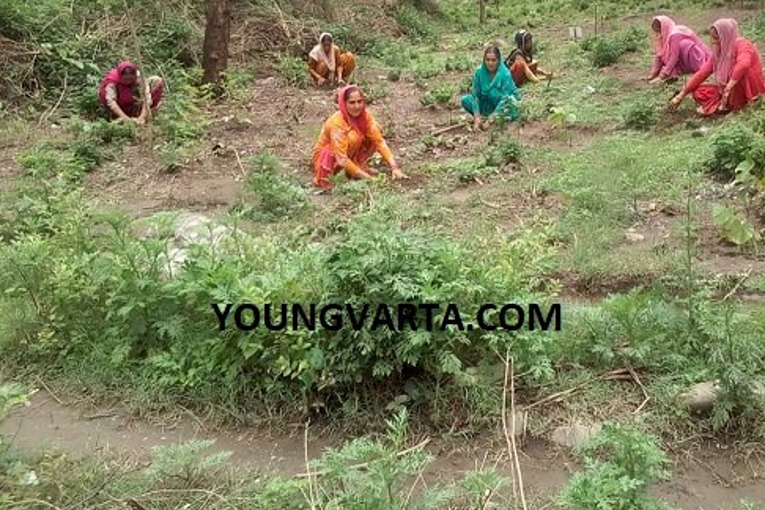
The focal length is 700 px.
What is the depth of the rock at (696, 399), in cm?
271.3
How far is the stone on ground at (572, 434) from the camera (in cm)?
268.9
